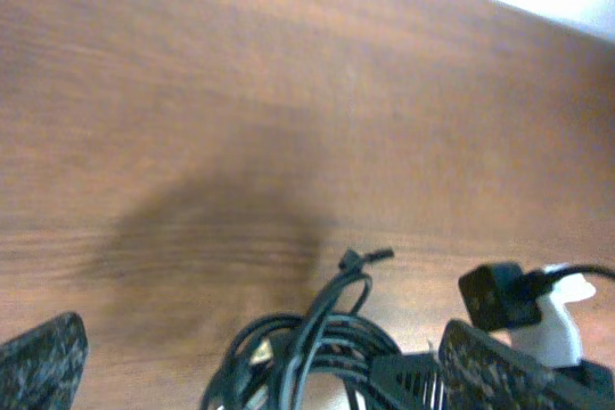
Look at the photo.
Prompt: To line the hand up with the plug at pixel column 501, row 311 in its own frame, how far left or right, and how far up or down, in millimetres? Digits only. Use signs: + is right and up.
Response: [140, -82]

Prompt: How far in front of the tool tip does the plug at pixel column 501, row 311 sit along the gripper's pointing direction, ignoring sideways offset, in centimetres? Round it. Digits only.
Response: 10

